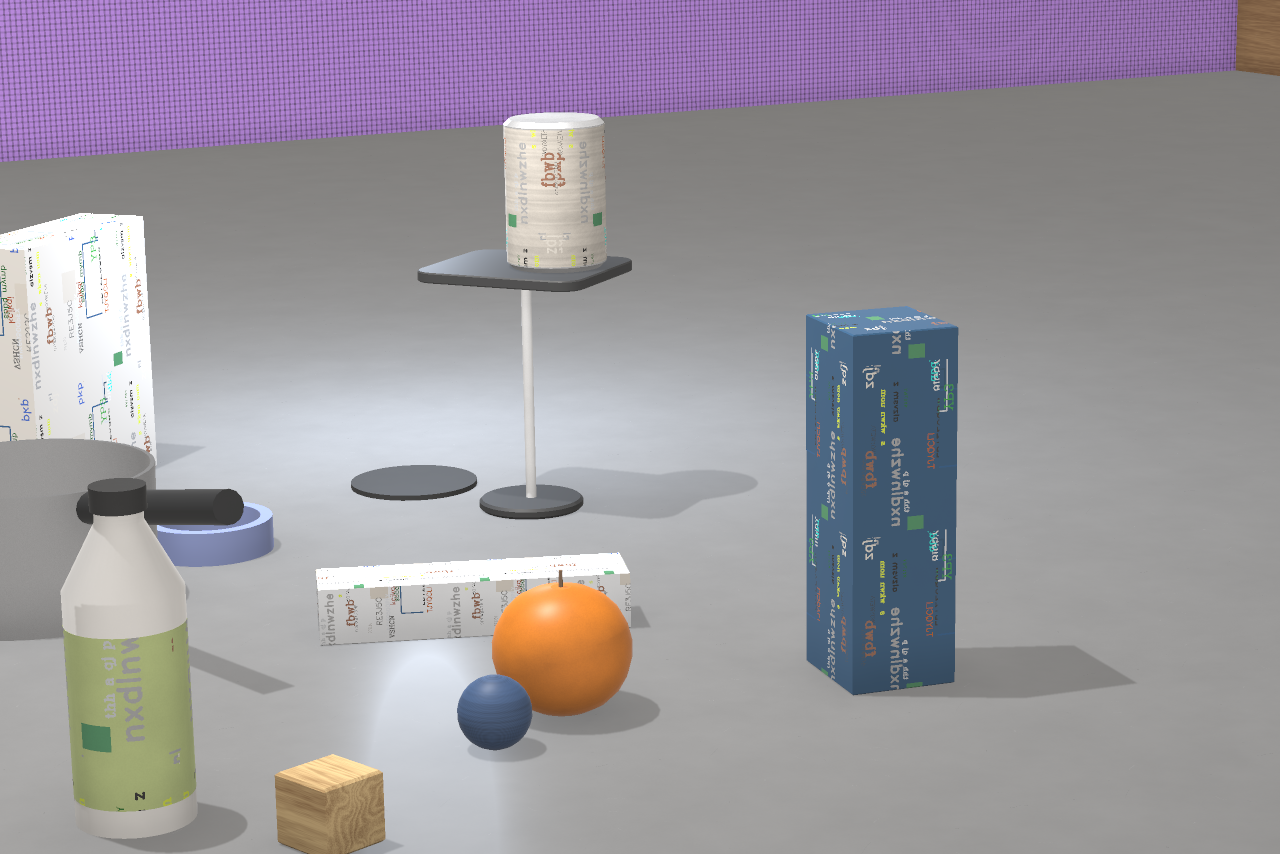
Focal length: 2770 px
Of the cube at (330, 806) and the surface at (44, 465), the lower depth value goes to the cube at (330, 806).
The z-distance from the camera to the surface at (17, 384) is 2.08 metres.
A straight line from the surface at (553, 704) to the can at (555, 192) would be 0.52 metres long.
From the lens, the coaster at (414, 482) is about 2.17 metres away.
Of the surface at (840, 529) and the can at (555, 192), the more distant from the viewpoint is the can at (555, 192).
